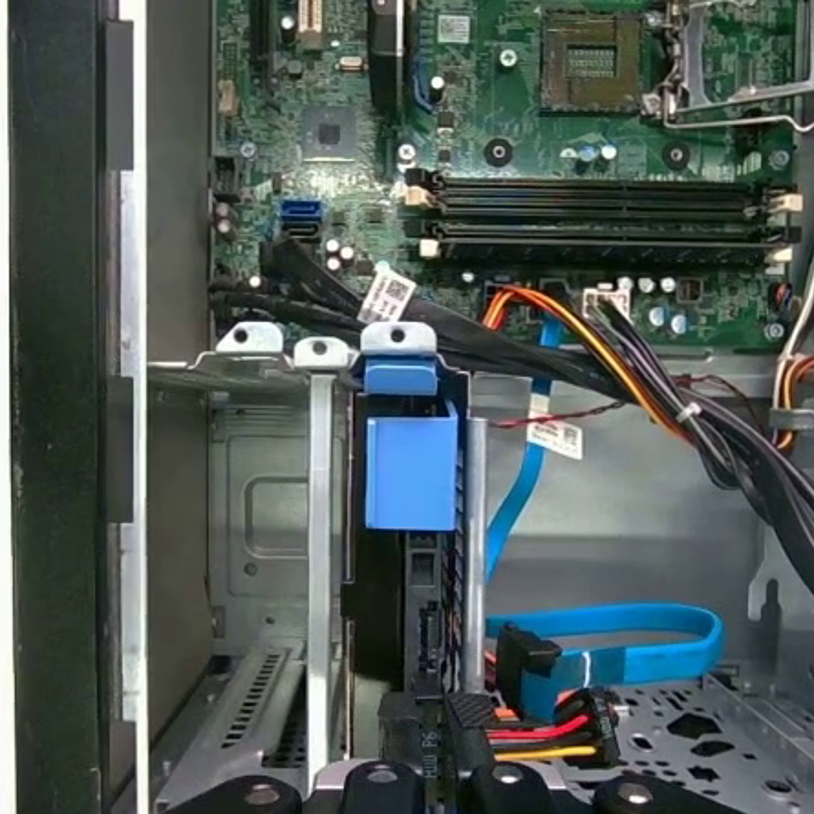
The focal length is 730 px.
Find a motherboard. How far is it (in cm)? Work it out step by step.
Pixel: (472, 147)
Endpoints: (214, 175), (792, 175)
Apparent size = 792 - 214 = 578 px
Actual size ≈ 24.3 cm
Depth = focal length * actual size / apparent size = 730 * 24.3 / 578 = 30.7 cm
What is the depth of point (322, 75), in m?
0.30
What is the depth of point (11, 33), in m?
0.15
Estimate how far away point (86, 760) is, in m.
0.15
